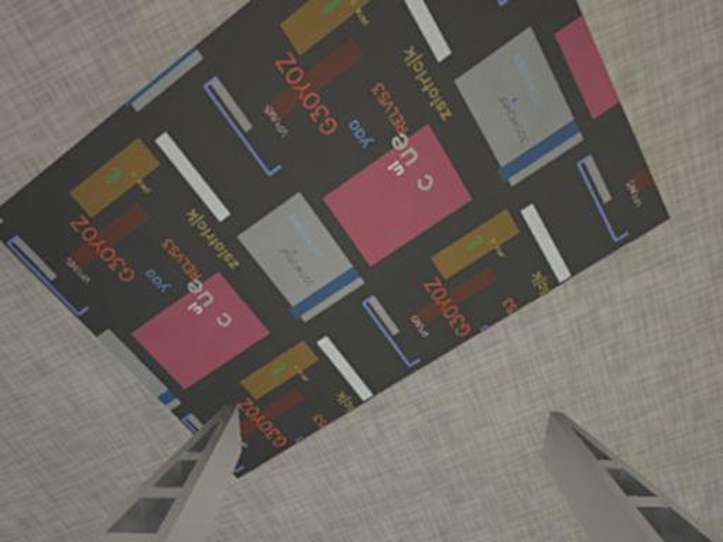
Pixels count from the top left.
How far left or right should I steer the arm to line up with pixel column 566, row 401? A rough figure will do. About 104 mm to the right, I think.
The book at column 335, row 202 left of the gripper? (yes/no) Yes.
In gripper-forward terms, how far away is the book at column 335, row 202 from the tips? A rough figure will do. Approx. 75 mm.
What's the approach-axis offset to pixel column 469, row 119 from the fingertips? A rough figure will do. Something like 77 mm.
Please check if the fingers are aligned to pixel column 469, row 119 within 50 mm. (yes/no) No.
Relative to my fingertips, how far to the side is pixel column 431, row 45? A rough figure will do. Estimate: 18 mm to the right.
